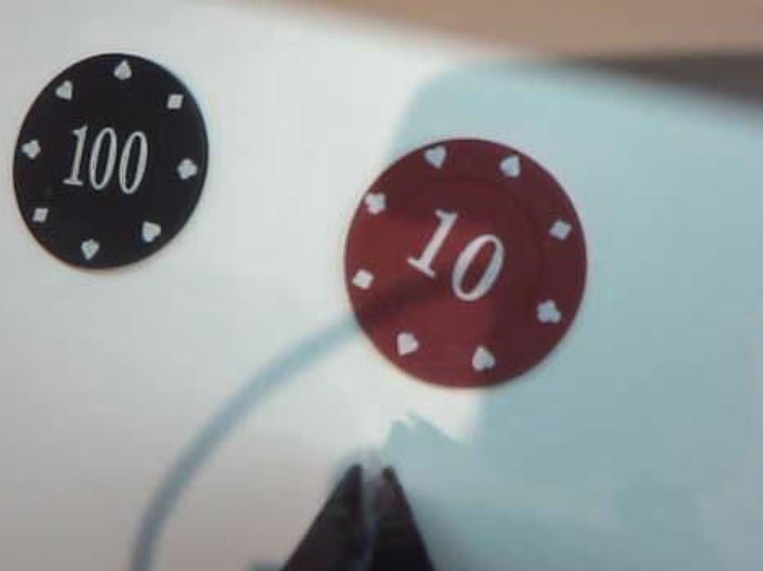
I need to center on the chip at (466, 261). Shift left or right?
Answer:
My answer: right.
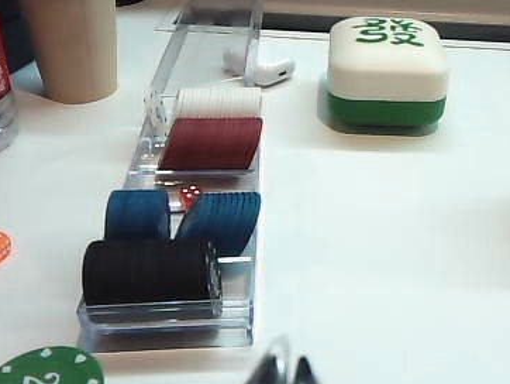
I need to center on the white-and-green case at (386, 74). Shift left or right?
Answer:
My answer: right.
